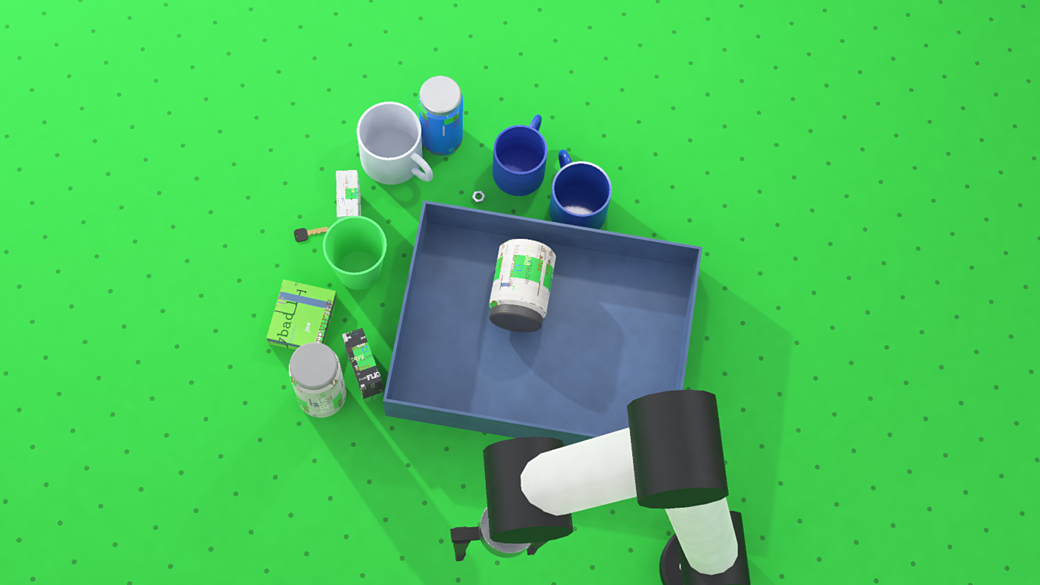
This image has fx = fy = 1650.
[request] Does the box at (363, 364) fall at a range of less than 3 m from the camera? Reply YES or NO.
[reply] YES
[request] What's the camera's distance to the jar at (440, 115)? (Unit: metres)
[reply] 2.32
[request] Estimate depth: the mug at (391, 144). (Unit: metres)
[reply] 2.44
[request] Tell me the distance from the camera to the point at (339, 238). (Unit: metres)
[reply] 2.33
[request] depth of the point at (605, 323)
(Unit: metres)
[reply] 2.36
